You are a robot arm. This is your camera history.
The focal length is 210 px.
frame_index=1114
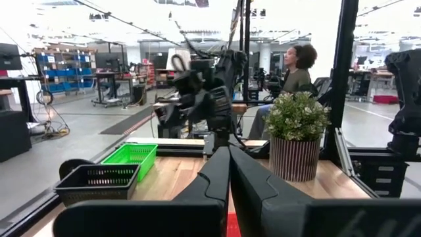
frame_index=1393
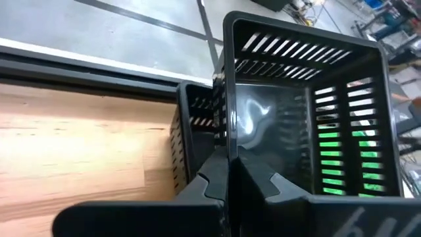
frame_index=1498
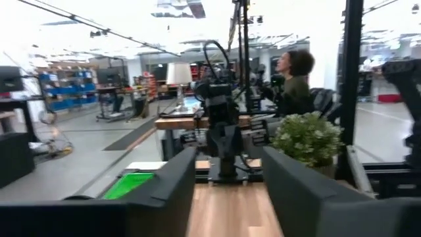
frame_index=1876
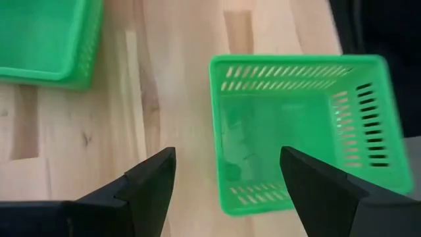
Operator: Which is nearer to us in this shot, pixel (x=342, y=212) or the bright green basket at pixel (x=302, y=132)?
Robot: Pixel (x=342, y=212) is closer.
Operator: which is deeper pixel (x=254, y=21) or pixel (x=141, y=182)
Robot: Pixel (x=254, y=21), I'd say.
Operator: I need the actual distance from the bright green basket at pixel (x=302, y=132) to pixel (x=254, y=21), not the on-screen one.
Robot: Roughly 0.141 metres.
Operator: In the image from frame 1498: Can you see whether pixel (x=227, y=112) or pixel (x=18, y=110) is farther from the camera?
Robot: Pixel (x=18, y=110) is farther.
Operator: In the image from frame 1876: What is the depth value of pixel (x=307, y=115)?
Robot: 0.239 metres from the camera.
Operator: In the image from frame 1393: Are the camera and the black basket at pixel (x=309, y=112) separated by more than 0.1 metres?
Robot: yes
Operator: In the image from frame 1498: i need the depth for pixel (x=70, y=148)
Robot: It's 3.479 metres away.
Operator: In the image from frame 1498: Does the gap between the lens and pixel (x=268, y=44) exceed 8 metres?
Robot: no
